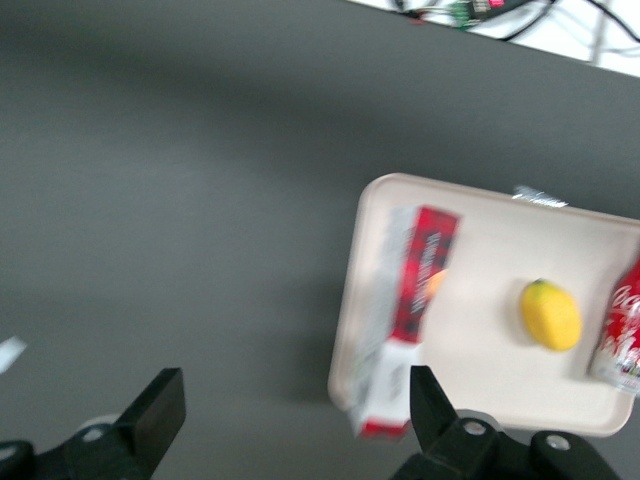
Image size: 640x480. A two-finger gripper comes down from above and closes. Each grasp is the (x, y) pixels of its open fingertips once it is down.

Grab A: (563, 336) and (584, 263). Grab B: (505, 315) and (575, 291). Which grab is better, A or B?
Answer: B

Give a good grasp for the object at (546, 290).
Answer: [[537, 351], [555, 276]]

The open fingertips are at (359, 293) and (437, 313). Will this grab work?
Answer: Yes

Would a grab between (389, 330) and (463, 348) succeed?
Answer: No

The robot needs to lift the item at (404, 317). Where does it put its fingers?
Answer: [[358, 312], [435, 326]]

